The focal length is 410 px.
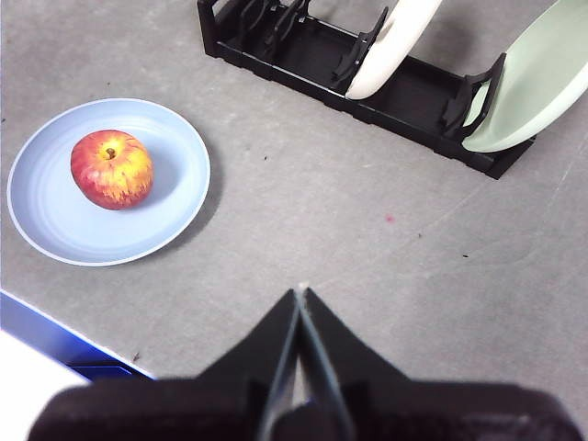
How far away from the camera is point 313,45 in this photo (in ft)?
1.82

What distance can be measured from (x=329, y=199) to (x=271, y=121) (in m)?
0.12

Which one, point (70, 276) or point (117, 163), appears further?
point (70, 276)

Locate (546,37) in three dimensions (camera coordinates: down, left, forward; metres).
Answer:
(-0.201, -0.270, 0.458)

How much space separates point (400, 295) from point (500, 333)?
0.11 m

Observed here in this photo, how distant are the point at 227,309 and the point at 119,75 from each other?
32.2 cm

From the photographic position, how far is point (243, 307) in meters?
0.41

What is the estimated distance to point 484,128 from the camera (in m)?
0.47

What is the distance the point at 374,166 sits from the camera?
0.49m

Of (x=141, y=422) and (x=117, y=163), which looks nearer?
(x=141, y=422)

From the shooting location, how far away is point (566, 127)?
545 millimetres

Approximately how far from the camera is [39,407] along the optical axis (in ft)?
1.16

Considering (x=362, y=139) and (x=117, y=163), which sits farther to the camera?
(x=362, y=139)

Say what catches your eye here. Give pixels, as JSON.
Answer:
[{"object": "blue strip", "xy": [55, 344]}]

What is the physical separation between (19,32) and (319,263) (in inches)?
18.93

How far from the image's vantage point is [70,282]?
1.322 feet

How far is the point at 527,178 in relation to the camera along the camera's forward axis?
0.51 m

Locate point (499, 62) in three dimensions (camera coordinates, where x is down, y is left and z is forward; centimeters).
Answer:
(-18.6, -23.4, 49.2)
